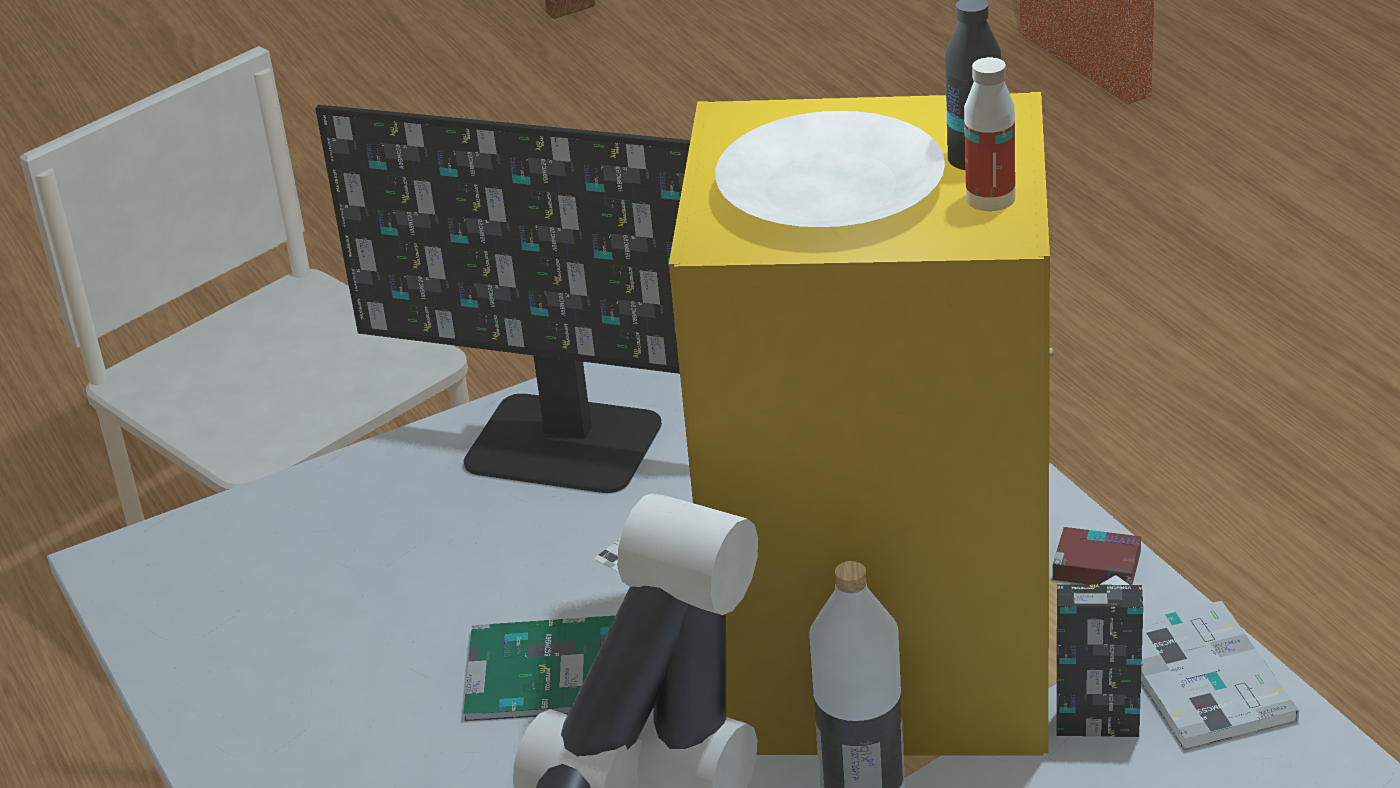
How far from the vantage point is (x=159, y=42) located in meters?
5.71

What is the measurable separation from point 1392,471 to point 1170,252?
74.8 centimetres

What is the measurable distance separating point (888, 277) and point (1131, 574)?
2.253ft

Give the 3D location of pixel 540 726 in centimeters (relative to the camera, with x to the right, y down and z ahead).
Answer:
(-15.7, 32.8, 247.0)

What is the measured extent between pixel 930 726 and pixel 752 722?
18.8 centimetres

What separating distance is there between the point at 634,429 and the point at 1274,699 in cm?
90.3

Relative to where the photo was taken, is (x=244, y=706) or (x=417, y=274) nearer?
(x=244, y=706)

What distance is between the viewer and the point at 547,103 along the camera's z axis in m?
5.32

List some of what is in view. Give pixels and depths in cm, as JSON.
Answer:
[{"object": "monitor", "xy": [517, 268], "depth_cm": 302.0}]

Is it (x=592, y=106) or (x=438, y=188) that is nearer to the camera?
(x=438, y=188)

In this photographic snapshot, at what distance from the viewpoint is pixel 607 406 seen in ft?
10.54

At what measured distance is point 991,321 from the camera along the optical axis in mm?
2331

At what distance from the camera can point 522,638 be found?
2.85m

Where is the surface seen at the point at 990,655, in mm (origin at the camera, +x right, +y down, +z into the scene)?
(298, 268, 2568)

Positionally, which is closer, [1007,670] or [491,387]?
[1007,670]

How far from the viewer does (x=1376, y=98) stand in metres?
5.06

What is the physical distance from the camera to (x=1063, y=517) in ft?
9.74

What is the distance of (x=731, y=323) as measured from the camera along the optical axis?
2357 mm
